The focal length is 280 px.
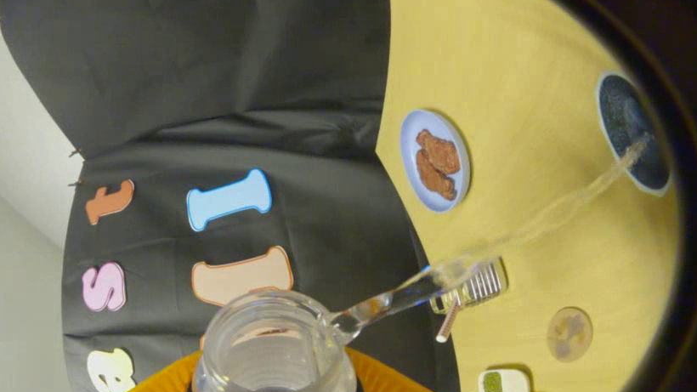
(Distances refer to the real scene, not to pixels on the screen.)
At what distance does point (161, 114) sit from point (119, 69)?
35.7cm

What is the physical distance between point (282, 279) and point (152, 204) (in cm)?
67.2

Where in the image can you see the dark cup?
(635,134)

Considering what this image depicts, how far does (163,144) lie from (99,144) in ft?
1.887

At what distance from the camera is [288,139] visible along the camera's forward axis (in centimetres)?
102.9

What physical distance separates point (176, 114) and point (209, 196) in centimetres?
56.7

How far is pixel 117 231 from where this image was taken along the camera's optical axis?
83.1cm

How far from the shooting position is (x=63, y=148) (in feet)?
3.577

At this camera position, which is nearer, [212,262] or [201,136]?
[212,262]

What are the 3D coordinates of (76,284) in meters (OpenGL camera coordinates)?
(-1.090, -0.368, -0.668)

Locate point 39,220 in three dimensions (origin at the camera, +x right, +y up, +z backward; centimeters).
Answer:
(-296.8, -8.1, -144.8)

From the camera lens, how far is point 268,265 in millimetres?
713

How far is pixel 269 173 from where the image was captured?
36.30 inches

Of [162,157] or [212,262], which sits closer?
[212,262]

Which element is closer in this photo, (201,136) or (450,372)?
(450,372)

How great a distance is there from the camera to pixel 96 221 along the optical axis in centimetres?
89.3

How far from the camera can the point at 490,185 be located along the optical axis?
38.0cm

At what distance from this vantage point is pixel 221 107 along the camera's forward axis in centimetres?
108.0
